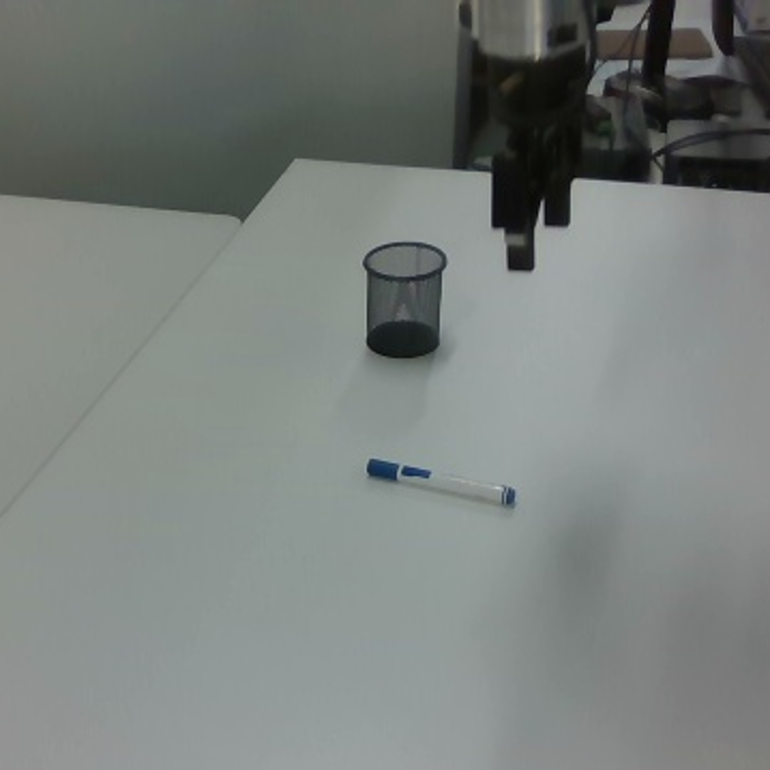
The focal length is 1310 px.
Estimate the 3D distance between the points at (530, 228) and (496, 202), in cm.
3.9
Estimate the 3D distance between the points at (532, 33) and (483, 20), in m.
0.04
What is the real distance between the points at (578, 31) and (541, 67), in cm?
3.7
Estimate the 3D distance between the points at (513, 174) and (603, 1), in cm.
16.4
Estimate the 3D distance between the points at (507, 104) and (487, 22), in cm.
6.3
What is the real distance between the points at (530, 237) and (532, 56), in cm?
13.8
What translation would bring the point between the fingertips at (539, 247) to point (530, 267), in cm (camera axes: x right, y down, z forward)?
-1.7, 2.4, -4.1
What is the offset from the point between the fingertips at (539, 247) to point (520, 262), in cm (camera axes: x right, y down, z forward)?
-2.7, 2.2, -4.6
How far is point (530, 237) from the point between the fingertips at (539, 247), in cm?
5.9
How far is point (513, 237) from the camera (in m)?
1.05
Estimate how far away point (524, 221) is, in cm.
102.6
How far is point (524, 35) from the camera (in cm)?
97.1
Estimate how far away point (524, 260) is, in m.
1.06
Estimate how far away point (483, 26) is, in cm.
99.4
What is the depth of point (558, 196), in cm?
112.0
